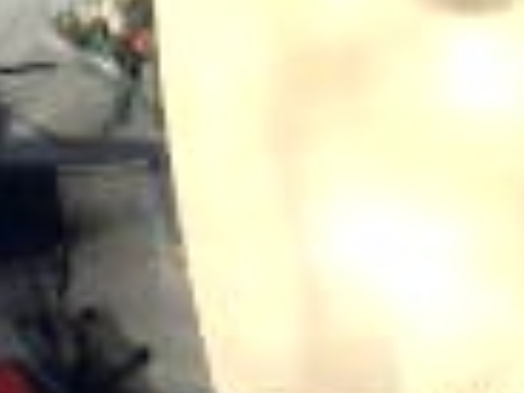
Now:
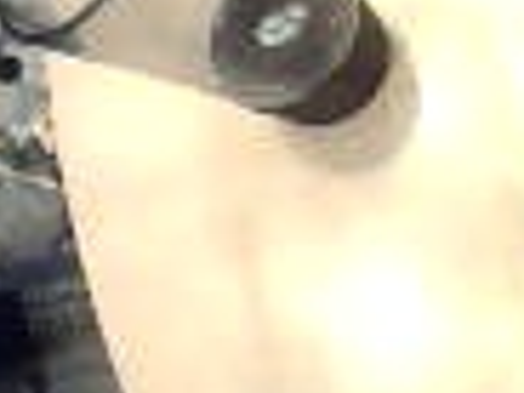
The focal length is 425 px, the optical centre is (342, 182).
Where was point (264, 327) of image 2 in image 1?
[351, 162]
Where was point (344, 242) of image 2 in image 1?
[449, 81]
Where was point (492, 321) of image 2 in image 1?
out of view
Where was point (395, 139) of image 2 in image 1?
out of view
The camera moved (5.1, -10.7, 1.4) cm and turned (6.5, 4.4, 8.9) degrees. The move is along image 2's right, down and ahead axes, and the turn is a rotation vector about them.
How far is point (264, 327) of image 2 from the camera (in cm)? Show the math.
Match in image 1: (351, 162)
Lens distortion: too large to triangulate
Estimated depth ~ 37.8 cm
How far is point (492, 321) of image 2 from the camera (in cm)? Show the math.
Match in image 1: out of view, so can't triangulate
Estimated depth ~ 31.7 cm
